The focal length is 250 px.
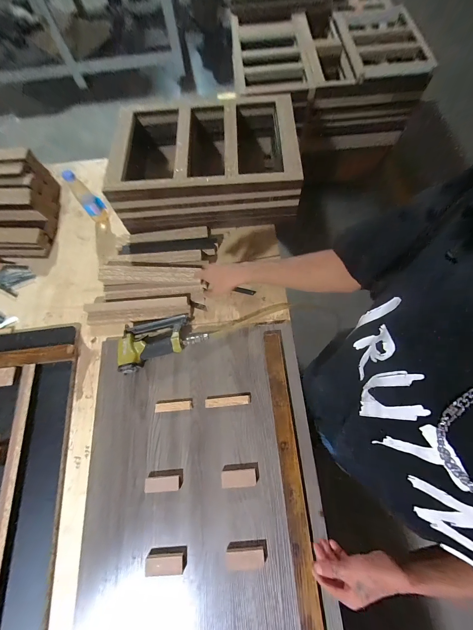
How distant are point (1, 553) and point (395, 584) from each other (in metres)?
0.78

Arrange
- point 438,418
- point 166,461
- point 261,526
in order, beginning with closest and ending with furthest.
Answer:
point 438,418 < point 261,526 < point 166,461

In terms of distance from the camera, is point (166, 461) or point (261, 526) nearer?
point (261, 526)

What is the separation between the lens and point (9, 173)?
82.2 centimetres

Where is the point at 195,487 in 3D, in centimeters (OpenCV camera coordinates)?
(-9.6, 40.6, 59.3)

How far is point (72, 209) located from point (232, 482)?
1062 mm

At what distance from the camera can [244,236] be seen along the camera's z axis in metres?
0.88

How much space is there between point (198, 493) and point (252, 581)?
0.20 m

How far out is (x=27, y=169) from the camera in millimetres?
834

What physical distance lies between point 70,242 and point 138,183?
36.2 cm

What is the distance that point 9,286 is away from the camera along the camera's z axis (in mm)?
834

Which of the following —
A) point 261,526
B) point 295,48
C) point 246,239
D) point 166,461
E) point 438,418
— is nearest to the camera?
point 438,418

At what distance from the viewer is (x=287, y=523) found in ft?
1.83

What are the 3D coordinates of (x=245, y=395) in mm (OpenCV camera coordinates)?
(25, 210, 657)

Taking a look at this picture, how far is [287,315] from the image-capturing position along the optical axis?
0.75 m

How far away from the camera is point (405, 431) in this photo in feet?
0.83

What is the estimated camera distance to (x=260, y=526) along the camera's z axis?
1.839ft

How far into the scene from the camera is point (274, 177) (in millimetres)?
714

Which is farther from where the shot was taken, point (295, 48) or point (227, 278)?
point (295, 48)

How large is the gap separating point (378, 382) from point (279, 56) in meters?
2.39

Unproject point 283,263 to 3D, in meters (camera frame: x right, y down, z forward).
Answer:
(0.094, -0.103, 0.509)

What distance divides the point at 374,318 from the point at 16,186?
1.11 metres

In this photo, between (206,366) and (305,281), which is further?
(206,366)
